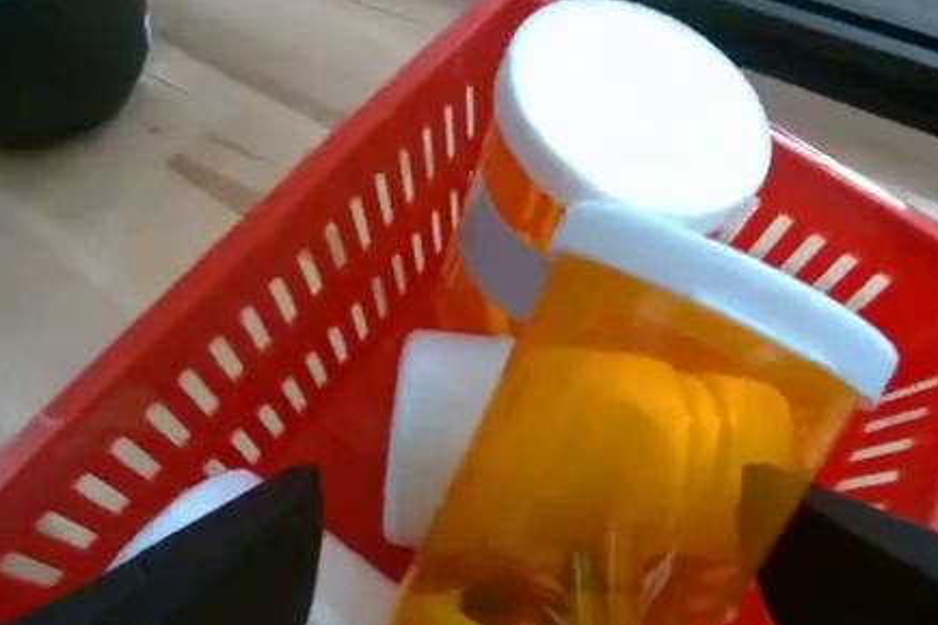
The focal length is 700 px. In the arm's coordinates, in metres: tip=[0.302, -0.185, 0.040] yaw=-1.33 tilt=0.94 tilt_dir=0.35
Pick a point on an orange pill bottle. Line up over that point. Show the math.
Orange pill bottle: pixel (614, 500)
Spot straight below the gripper: (546, 487)
Gap right in the picture: about 0.009 m
Gap up in the picture: about -0.013 m
Picture right, in the arm's axes = (cos(yaw), sin(yaw)) = (cos(-1.33), sin(-1.33)) = (0.238, -0.971)
Picture up, in the arm's axes = (-sin(yaw), cos(yaw)) = (0.971, 0.238)
Move = gap right * picture right + gap up * picture up = 0.009 * (0.238, -0.971) + (-0.013) * (0.971, 0.238) = (-0.010, -0.012) m
Target = tip + move = (0.302, -0.185) + (-0.010, -0.012) = (0.292, -0.197) m
Length of the move = sqrt((-0.010)^2 + (-0.012)^2) = 0.016 m
Lined up before moving (within 0.02 m)? 0.016 < 0.02, so yes
